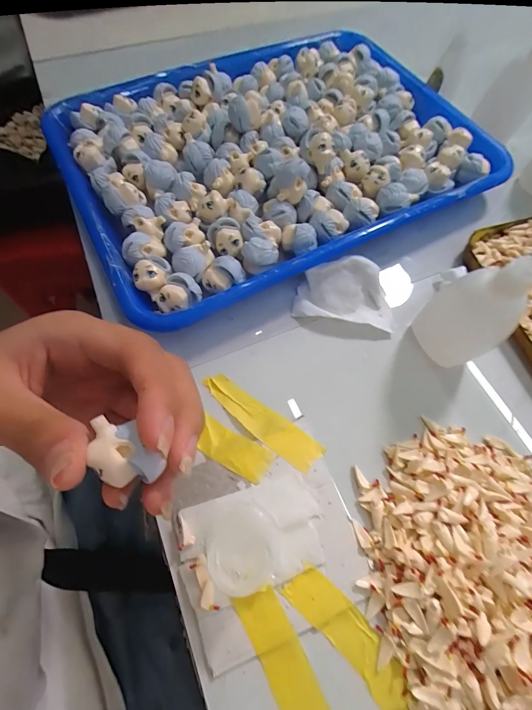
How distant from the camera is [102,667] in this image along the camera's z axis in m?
0.235

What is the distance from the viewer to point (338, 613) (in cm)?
15.4

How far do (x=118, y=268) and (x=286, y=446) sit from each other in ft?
0.508

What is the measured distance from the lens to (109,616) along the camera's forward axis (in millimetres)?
254

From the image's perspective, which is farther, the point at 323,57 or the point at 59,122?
the point at 323,57

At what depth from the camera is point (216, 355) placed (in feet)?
0.680

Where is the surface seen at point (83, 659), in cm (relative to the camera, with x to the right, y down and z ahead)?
(-13.6, 22.7, 23.2)

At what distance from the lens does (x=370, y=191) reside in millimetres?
238

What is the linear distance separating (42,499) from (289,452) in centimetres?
23.8

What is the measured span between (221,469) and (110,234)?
0.173 m

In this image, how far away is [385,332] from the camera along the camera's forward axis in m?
0.215

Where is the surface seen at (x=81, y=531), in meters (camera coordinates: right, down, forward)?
(-0.160, 0.153, 0.269)

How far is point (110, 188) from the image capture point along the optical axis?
0.737ft

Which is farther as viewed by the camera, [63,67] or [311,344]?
[63,67]

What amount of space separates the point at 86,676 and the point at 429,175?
458 millimetres

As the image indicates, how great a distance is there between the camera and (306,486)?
17.4 cm

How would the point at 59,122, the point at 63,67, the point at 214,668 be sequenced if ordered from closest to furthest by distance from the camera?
the point at 214,668
the point at 59,122
the point at 63,67

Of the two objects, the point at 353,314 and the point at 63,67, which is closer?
the point at 353,314

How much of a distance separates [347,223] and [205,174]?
11.7 centimetres

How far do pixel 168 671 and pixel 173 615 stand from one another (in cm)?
3.5

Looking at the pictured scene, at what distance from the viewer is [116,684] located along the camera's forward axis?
0.239m

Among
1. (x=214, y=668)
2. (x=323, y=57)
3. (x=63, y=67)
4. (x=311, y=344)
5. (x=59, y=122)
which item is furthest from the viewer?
(x=63, y=67)

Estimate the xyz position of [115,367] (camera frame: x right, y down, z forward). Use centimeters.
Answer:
(-6.2, 0.5, 12.8)
